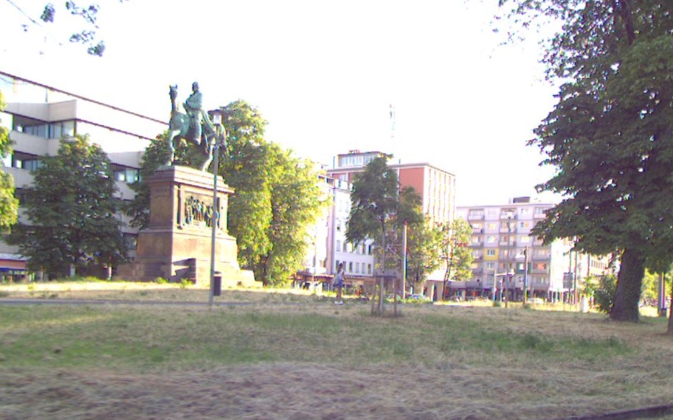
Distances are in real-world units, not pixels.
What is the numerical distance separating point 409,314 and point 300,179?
49929 millimetres

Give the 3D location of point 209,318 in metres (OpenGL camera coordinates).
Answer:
(-2.71, -2.23, -15.33)

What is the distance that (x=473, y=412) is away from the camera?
749 centimetres

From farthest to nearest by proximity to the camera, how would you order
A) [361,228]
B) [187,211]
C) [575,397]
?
[187,211], [361,228], [575,397]

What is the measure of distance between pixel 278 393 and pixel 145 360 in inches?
87.1

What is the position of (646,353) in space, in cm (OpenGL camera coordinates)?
(597, -265, -1373)

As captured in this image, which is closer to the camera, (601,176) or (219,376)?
(219,376)

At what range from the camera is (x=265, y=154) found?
60527 mm

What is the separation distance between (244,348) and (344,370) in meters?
2.27

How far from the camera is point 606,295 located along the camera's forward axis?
29.4m

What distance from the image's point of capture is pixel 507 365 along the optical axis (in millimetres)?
10116

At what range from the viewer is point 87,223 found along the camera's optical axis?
5920 cm

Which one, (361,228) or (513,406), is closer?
(513,406)

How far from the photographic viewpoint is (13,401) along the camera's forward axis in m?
6.65

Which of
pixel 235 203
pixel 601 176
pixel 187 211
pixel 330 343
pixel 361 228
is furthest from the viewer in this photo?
pixel 235 203

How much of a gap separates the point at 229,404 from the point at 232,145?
57.0 metres

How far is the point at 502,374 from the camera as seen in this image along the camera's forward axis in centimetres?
967

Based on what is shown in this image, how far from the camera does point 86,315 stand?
14.9 m

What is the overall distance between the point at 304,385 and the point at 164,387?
5.10 feet

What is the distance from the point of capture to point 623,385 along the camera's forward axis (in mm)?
9849

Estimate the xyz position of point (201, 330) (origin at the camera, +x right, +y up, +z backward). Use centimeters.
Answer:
(-245, -210, -1300)

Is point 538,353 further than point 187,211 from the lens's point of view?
No

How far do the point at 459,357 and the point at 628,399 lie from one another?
3.05 metres
